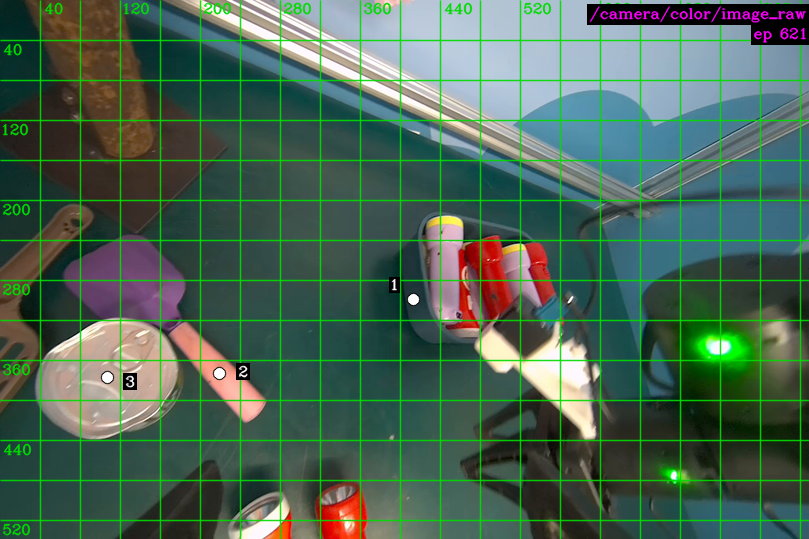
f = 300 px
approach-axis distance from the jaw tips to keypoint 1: 26 centimeters
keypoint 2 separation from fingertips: 22 centimeters
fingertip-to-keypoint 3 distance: 22 centimeters
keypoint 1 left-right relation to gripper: right
